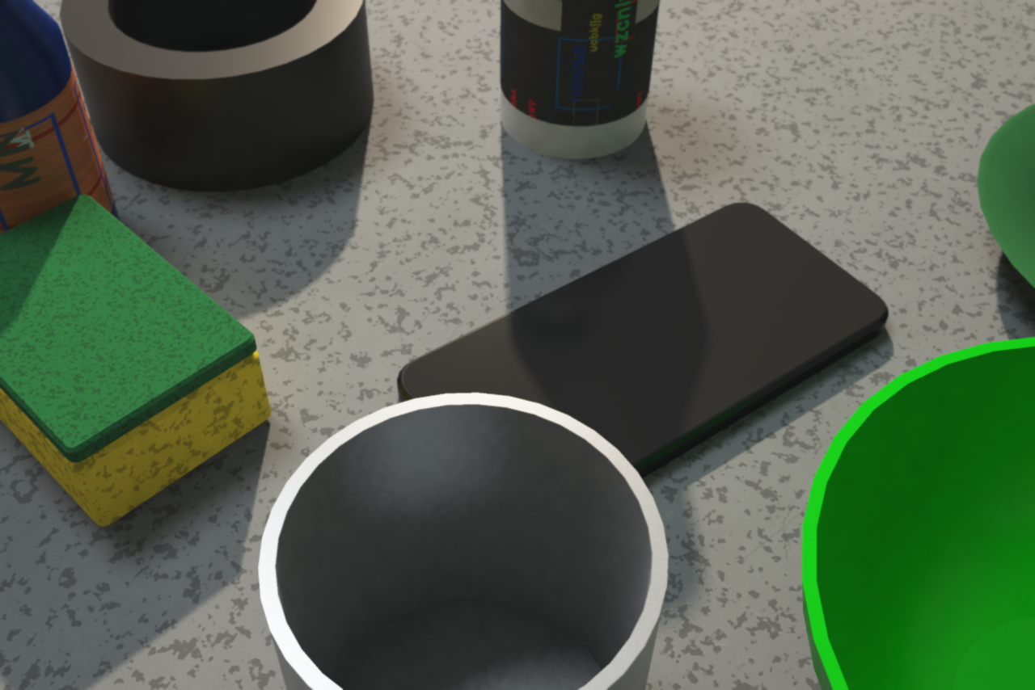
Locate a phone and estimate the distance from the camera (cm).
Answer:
[668,336], 35.7 cm

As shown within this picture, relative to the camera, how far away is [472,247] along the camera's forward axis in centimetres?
39.6

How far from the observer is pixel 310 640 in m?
0.251

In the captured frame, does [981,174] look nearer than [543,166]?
Yes

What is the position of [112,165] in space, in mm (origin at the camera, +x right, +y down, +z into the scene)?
(-151, -67, 425)

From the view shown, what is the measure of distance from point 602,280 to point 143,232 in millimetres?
162

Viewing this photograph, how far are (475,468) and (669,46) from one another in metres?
0.289

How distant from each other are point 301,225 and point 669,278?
0.431 ft

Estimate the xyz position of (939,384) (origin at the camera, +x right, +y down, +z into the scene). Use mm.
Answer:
(105, 10, 282)

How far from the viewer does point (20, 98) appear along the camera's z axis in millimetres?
329

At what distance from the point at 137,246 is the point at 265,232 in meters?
0.065

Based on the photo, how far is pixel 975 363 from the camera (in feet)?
0.929

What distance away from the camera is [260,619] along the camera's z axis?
295mm

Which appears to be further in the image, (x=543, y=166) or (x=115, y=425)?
(x=543, y=166)

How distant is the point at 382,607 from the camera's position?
284 mm

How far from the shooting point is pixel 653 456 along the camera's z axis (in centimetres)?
32.5

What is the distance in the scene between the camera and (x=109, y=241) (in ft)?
1.124

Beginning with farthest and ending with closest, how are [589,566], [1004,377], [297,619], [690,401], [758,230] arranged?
[758,230], [690,401], [1004,377], [589,566], [297,619]
